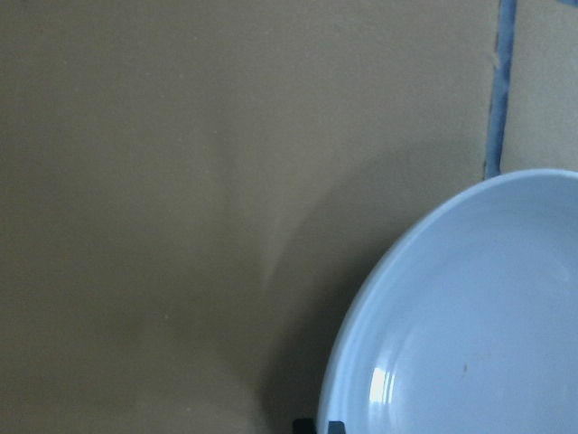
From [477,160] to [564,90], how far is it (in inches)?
2.59

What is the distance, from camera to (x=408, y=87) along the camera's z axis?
18.5cm

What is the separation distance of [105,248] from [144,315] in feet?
0.092

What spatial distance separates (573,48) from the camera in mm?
214

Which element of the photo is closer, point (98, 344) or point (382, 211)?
point (98, 344)

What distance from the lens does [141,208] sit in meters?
0.153

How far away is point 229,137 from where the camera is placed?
0.531 ft

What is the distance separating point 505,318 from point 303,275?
0.101 m

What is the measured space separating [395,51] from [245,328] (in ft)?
0.437

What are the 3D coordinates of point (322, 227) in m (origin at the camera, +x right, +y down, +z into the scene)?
(0.014, 0.003, 0.174)

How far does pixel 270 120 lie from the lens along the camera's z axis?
0.546 ft

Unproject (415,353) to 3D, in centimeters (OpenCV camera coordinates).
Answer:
(5.5, 5.8, 18.3)

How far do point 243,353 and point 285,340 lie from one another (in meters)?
0.018

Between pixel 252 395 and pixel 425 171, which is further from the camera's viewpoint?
pixel 425 171

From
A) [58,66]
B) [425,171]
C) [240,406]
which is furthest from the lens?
[425,171]

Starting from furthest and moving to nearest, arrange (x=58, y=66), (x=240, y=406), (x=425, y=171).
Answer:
(x=425, y=171) > (x=240, y=406) > (x=58, y=66)

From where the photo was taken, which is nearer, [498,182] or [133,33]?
[133,33]

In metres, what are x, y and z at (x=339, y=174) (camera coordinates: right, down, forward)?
(0.021, -0.019, 0.176)

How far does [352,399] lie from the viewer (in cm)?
17.1

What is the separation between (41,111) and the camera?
0.142 m

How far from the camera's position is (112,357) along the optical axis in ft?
0.495

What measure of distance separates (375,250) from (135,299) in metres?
0.099

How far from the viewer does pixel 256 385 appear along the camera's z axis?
0.548 feet
